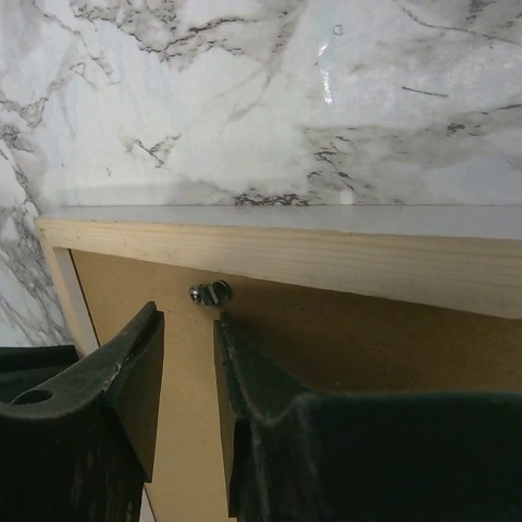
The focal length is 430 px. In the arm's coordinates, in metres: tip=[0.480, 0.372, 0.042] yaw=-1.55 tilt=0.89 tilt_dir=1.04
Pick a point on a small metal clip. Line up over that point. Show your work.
Small metal clip: at (210, 291)
Where the gripper would land: (207, 310)
Offset right in the image ≈ 0.003 m
Offset up in the image ≈ 0.009 m
Image right, in the arm's axes = (cos(yaw), sin(yaw)) = (cos(-1.55), sin(-1.55)) = (0.021, -1.000)
Image up, in the arm's axes = (-sin(yaw), cos(yaw)) = (1.000, 0.021)
Move = offset right · image right + offset up · image up = 0.003 · (0.021, -1.000) + 0.009 · (1.000, 0.021) = (0.009, -0.003) m
Goal = tip + move = (0.480, 0.372) + (0.009, -0.003) = (0.489, 0.369) m
Length of the move = √(0.009² + (-0.003)²) = 0.009 m
Already lined up (within 0.02 m)? 0.009 < 0.02, so yes
